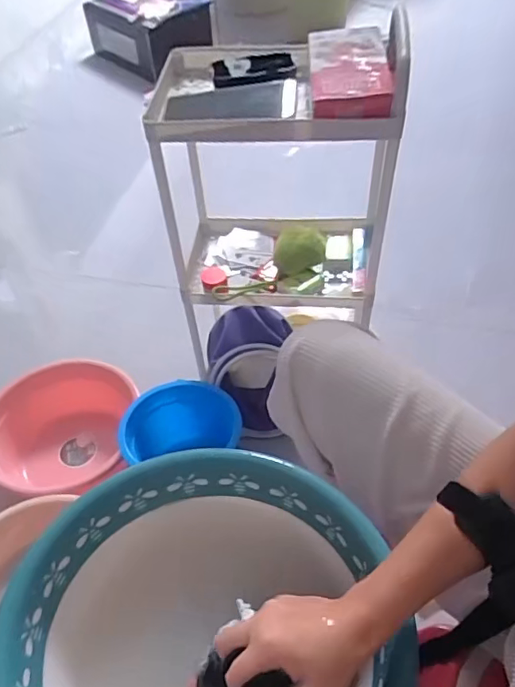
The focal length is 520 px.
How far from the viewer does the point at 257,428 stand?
39.56 inches

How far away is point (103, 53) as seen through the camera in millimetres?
2381

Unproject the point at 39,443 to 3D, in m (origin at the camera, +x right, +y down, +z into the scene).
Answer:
(-0.438, 0.208, 1.003)

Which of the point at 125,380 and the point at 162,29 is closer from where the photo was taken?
the point at 125,380

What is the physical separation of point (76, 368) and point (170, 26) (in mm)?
1662

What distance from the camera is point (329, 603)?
0.372 meters

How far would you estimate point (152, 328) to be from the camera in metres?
1.411

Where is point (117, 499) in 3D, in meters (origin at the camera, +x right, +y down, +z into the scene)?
(-0.149, 0.168, 0.518)

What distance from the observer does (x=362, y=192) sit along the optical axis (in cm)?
173.7

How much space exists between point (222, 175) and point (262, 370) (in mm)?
734

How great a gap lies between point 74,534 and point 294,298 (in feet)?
1.653

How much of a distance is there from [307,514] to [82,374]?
66.0cm

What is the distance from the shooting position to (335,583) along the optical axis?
61.0cm

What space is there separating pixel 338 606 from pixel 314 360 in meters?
0.278

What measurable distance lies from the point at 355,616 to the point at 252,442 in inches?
25.81

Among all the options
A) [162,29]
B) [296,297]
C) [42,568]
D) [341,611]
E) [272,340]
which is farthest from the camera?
[162,29]

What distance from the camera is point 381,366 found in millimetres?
553

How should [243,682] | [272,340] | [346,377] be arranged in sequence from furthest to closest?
[272,340] > [346,377] > [243,682]

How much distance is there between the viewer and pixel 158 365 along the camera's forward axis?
1459mm

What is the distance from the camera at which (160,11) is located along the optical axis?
2380mm

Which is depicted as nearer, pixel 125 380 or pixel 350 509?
pixel 350 509

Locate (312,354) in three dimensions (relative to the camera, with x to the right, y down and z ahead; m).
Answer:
(0.059, 0.021, 0.579)

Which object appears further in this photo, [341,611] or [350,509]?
[350,509]
